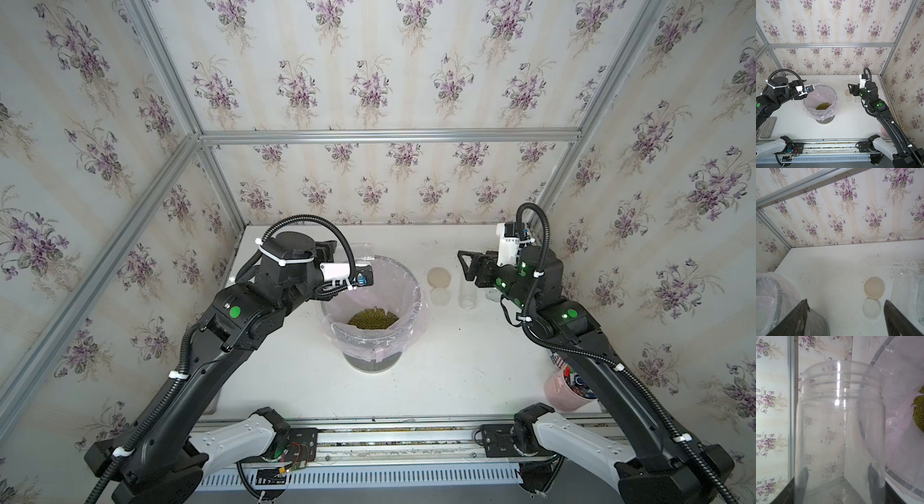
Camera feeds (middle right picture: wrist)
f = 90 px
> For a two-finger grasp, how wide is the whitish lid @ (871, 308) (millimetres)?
Just about 67 mm.
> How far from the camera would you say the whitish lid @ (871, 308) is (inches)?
14.4 in from the camera.
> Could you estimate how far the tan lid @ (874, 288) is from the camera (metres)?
Around 0.404 m.
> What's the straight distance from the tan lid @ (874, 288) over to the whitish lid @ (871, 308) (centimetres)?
Looks like 7.5 cm.
